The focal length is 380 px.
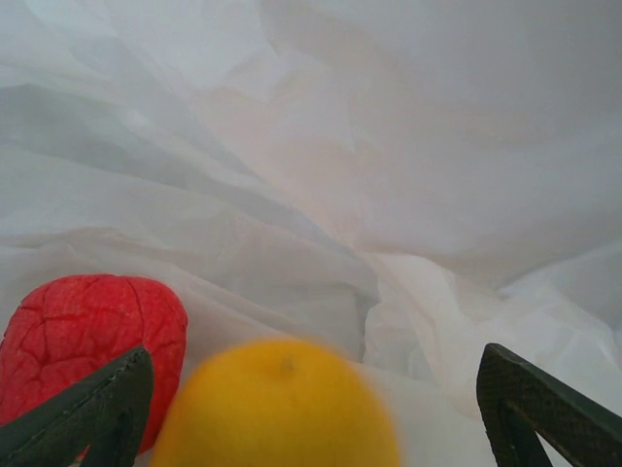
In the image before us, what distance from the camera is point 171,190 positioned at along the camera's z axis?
23.0 centimetres

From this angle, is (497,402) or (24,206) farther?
(24,206)

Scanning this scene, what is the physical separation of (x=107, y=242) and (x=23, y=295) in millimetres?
43

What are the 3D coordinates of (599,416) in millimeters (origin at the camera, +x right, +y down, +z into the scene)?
(46, 29, 60)

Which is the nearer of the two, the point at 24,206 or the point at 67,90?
the point at 24,206

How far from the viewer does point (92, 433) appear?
7.1cm

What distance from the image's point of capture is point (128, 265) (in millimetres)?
190

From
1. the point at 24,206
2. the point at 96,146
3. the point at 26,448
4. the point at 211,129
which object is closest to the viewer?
the point at 26,448

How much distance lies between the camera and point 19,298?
0.160 m

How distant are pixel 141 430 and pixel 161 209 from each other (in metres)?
0.150

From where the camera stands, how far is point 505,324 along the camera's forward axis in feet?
0.914

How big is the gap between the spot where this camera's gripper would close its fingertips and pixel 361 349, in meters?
0.129

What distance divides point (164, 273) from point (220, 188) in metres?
0.074

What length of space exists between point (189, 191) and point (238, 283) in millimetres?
69

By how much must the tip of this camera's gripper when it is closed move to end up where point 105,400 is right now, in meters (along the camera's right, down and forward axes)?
(-0.042, 0.000, -0.021)

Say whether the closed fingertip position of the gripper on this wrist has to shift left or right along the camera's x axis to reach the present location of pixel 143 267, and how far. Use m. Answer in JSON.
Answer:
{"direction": "left", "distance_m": 0.086}

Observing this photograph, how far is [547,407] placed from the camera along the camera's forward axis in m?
0.068

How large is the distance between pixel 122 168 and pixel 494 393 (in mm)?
219

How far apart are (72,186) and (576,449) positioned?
230mm

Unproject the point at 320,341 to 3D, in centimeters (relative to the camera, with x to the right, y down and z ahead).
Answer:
(0.6, 5.8, 21.0)

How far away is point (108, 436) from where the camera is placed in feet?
0.266

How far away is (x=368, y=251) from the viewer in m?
0.271

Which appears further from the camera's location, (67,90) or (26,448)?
(67,90)

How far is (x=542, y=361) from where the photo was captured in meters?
0.268

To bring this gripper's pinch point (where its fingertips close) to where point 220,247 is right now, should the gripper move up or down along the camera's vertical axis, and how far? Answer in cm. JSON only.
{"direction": "up", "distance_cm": 2.6}

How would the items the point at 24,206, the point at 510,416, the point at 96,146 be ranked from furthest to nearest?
the point at 96,146
the point at 24,206
the point at 510,416

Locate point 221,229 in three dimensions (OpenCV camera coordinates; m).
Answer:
(-0.053, -0.004, 0.228)
